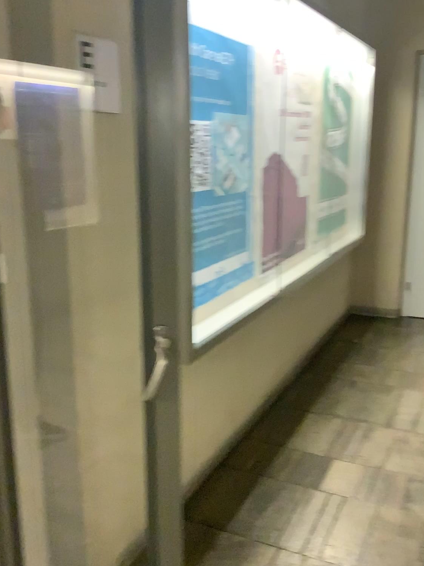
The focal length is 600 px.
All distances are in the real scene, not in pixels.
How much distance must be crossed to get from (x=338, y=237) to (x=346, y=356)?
0.86 metres

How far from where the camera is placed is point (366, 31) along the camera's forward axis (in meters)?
4.73

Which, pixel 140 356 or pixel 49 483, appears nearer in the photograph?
pixel 140 356

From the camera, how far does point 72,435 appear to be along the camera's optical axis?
1.78 metres

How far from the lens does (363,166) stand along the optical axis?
4801 millimetres

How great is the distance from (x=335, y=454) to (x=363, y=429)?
1.13 feet

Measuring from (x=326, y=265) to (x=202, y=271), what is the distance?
2038 mm

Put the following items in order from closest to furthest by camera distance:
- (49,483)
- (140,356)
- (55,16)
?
(55,16) < (140,356) < (49,483)

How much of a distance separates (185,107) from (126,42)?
0.20 m

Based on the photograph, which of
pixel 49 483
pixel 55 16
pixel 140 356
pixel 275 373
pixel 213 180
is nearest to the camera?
pixel 55 16

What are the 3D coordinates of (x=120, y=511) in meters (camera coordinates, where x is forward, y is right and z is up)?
(2.08, -0.32, -0.79)

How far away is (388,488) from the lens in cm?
271

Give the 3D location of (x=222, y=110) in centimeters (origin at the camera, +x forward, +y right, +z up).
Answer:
(245, 4, 70)

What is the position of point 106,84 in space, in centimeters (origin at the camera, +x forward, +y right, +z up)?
(130, -23, 43)

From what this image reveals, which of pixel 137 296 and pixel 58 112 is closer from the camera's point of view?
pixel 58 112

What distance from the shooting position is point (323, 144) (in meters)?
3.80

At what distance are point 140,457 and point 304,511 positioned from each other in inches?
32.3

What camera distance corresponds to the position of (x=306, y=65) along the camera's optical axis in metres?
3.32

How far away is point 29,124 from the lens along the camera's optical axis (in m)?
1.54

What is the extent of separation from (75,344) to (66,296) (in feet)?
0.46

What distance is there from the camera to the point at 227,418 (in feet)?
9.58

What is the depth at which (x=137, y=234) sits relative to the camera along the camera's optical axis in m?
1.39
